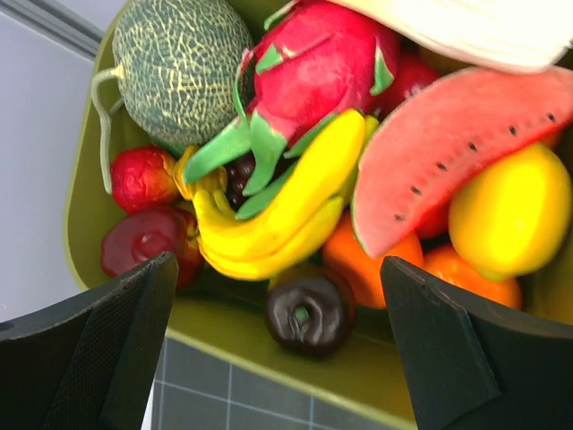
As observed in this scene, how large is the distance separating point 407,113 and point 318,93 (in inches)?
2.21

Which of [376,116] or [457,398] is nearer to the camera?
[457,398]

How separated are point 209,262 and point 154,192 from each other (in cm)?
8.3

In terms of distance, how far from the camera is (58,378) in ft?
0.227

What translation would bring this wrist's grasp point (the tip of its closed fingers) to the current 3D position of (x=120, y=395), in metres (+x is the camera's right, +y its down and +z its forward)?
(-0.043, 0.031, -0.053)

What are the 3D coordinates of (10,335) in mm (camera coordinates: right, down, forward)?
(-49, 21, 62)

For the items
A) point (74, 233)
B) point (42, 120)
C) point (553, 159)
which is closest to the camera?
point (553, 159)

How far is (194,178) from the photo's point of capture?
282mm

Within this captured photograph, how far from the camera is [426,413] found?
0.104m

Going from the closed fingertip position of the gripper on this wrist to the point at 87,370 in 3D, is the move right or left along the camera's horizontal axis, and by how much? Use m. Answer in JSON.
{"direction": "left", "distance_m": 0.042}

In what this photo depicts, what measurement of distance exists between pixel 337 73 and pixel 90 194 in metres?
0.239

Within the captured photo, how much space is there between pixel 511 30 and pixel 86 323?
0.219 m

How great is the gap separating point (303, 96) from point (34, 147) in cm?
31.8

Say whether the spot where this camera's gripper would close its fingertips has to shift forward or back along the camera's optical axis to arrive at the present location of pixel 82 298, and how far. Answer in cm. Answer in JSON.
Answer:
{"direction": "back", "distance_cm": 5.7}

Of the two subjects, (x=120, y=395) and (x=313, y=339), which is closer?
(x=120, y=395)

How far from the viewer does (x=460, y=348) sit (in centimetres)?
8.4

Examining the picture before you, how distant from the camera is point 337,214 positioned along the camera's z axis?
23.0 cm

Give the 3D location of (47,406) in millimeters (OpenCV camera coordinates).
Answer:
(-47, 37, 68)

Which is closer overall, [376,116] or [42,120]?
[376,116]

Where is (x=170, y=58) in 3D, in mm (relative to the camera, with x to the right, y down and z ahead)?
(-81, -109, 241)

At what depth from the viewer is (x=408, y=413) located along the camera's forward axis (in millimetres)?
184

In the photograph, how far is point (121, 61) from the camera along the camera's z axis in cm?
25.9

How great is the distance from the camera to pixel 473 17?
0.178 meters

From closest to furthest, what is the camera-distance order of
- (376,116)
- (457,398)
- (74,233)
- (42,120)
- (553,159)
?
(457,398), (553,159), (376,116), (74,233), (42,120)

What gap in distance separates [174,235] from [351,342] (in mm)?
163

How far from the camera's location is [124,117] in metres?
0.318

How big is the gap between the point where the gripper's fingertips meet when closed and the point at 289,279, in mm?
82
